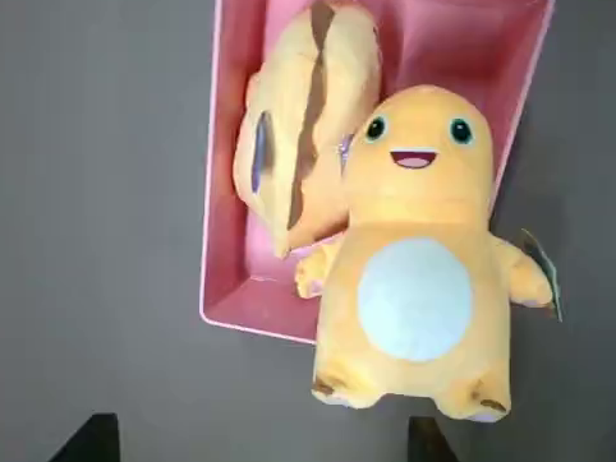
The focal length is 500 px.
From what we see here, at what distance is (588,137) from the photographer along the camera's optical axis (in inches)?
18.55

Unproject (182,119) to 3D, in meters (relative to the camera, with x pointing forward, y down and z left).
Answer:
(0.519, -0.115, 0.131)

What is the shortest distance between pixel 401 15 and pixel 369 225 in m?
0.213

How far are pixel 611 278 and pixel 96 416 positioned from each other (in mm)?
527

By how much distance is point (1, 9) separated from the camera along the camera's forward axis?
1.666ft

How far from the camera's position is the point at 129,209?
559 mm

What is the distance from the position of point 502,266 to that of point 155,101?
1.220ft

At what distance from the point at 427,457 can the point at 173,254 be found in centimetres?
49.2

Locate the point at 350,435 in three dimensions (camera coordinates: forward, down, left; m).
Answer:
(0.619, 0.262, -0.055)

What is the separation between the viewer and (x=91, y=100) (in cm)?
52.5

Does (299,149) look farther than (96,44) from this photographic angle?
No

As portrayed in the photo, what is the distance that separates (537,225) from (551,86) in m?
0.132

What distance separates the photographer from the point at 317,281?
1.332ft

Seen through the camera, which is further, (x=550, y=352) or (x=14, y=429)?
(x=14, y=429)

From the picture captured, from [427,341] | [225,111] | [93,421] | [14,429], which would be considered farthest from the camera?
[14,429]

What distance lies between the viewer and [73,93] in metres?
0.525

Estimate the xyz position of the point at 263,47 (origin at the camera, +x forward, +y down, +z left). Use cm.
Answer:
(48.4, -17.5, 4.2)

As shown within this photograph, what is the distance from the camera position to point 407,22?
0.463m

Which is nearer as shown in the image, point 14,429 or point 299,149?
point 299,149

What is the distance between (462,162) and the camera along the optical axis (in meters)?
0.349

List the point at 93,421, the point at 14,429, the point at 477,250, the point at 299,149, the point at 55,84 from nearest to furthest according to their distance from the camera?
the point at 93,421 < the point at 477,250 < the point at 299,149 < the point at 55,84 < the point at 14,429

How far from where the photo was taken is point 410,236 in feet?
1.158

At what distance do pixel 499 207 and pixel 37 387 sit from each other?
2.100 feet
